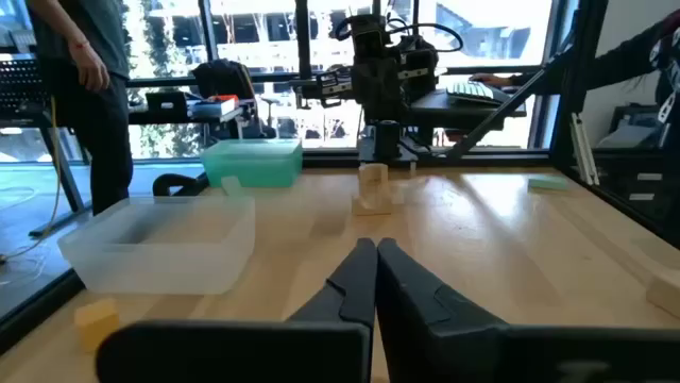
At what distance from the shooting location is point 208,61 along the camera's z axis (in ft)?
9.822

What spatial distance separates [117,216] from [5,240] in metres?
2.797

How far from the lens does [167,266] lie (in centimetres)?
36.4

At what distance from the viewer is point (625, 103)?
204.5cm

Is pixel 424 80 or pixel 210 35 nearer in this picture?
pixel 424 80

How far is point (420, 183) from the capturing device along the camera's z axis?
0.672m

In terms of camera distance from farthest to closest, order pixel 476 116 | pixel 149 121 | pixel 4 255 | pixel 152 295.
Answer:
1. pixel 4 255
2. pixel 149 121
3. pixel 476 116
4. pixel 152 295

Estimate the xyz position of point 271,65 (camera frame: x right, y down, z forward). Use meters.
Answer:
(-0.632, -1.148, 3.033)

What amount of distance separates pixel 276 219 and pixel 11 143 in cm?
440.2

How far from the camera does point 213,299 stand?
373mm

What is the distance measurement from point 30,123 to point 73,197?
95.8 centimetres

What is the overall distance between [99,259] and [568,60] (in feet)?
2.627

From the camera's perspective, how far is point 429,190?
0.635 m

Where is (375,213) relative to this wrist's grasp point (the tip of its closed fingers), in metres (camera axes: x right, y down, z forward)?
(0.042, 0.010, 0.448)

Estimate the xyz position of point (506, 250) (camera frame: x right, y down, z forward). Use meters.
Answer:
(0.210, 0.071, 0.440)

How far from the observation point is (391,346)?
3.17 inches

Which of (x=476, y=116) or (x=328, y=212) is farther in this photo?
(x=476, y=116)

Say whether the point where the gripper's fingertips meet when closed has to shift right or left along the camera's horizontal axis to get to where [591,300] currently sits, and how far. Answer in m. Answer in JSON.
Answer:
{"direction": "right", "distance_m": 0.244}

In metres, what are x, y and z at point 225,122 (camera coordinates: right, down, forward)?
(-0.753, -0.466, 2.206)

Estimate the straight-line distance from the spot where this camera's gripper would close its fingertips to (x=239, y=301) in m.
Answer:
0.300

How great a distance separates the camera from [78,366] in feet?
0.970

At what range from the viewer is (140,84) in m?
3.069

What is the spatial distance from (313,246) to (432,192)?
0.883 ft

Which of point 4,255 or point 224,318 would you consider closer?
point 224,318

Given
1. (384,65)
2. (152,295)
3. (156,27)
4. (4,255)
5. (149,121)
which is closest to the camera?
(152,295)

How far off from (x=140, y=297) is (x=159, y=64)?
324.2 cm

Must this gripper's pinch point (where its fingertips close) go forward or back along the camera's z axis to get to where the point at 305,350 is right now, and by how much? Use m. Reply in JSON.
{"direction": "back", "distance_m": 0.074}
